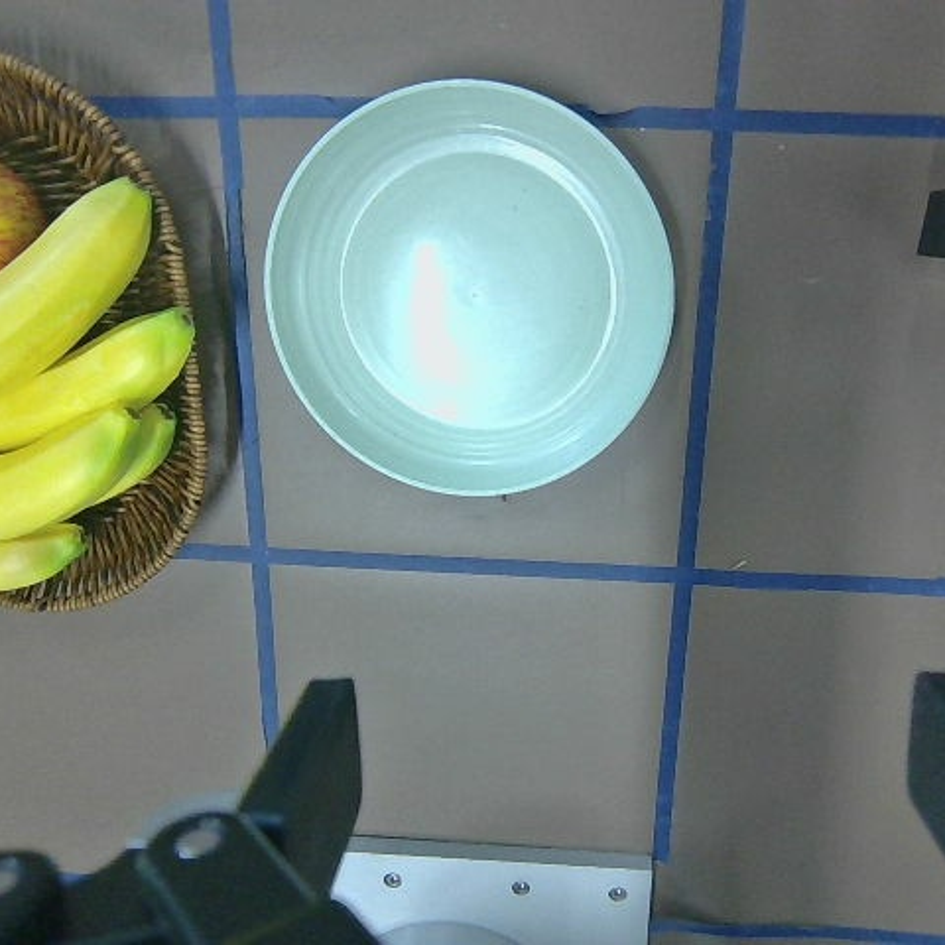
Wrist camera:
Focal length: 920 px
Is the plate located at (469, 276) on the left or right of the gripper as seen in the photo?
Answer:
Left
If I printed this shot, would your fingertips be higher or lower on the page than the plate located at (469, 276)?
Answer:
Lower
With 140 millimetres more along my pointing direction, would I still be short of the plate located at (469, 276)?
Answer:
Yes
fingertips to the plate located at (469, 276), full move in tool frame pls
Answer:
67 millimetres left, 71 millimetres up, 316 millimetres forward
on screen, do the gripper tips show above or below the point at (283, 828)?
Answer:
Above
